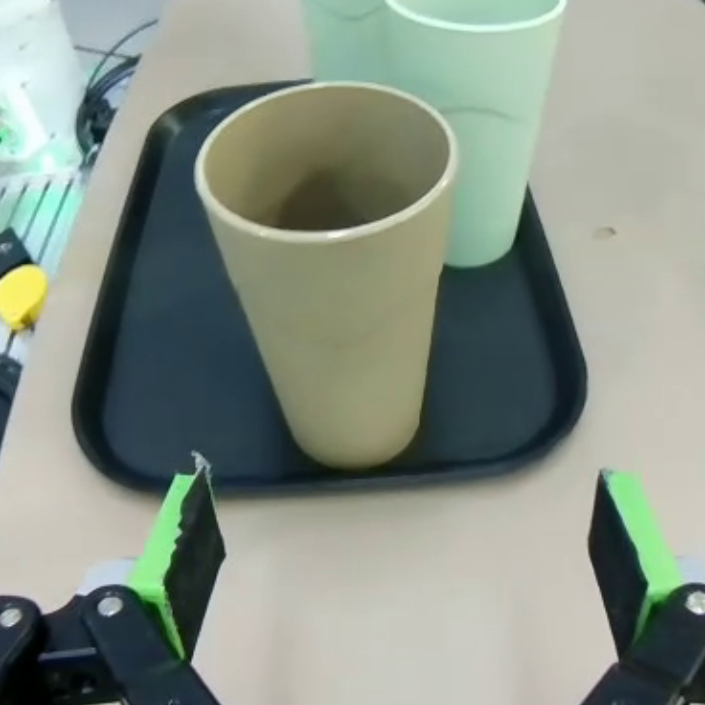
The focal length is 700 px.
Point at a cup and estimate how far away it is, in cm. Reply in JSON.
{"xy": [322, 179], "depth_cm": 28.0}
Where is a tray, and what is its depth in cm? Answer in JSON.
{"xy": [173, 386], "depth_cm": 35.2}
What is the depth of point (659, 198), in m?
0.451
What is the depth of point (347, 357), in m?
0.246
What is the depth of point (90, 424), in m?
0.326
